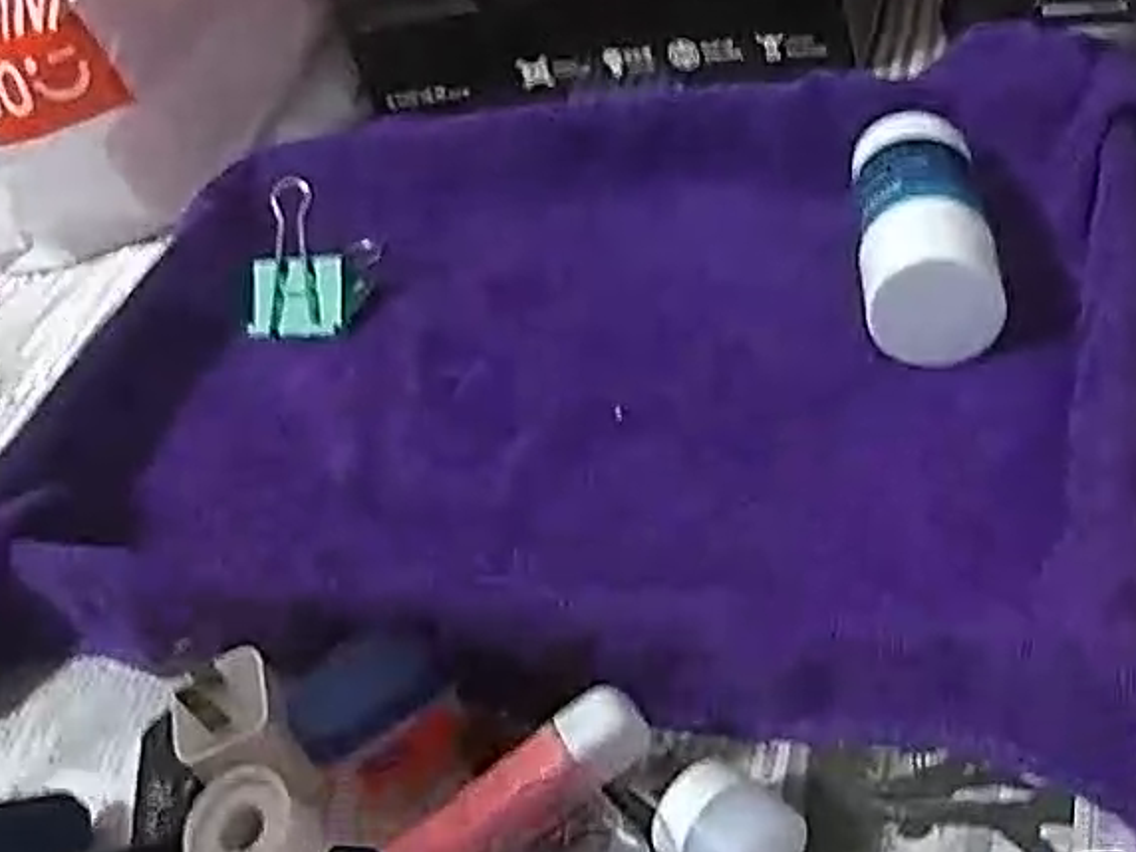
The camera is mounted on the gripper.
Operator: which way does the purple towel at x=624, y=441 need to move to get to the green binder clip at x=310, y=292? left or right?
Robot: left
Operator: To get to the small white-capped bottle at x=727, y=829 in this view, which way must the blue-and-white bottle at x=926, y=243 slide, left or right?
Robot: left
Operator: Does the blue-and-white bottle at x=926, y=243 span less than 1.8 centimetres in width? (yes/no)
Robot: no
